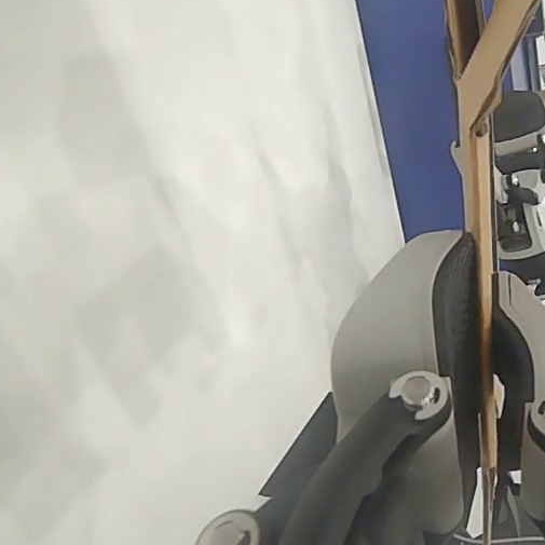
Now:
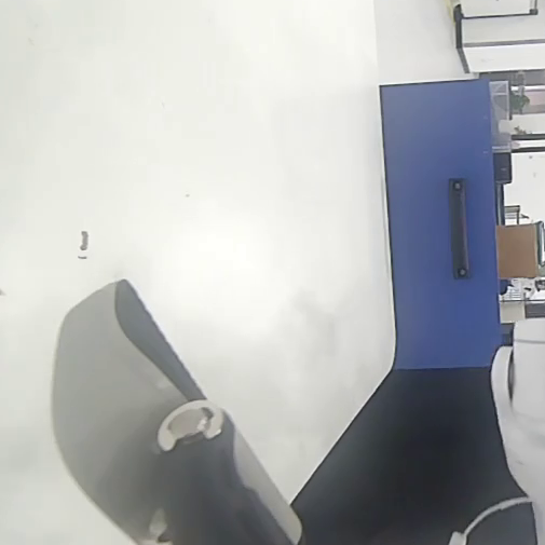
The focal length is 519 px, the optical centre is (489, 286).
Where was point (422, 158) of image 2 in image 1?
[408, 11]
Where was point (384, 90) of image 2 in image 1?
out of view
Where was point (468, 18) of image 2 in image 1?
out of view
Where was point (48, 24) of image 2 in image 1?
out of view
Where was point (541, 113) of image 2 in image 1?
out of view
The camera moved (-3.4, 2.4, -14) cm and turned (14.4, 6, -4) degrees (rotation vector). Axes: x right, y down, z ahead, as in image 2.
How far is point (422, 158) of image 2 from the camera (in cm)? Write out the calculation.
Match in image 1: (408, 11)
Lens distortion: small
With the camera's turn undone = (408, 11) rotated by (-14.4, -6, 4) degrees = (375, 151)
Disparity in x = 375 - 422 = -47 px
Pixels from centre = 375 - 489 = -114 px
Depth = (focal length * move right - pixels from centre * move ahead) / disparity = (519 * (-3.4) - (-114) * (-14)) / (-47) = (-1764.6 - 1596) / (-47) = -3360.6 / (-47) = 71.5 cm
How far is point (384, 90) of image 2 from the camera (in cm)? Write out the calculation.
Match in image 1: out of view, so can't triangulate
Depth: about 70.2 cm
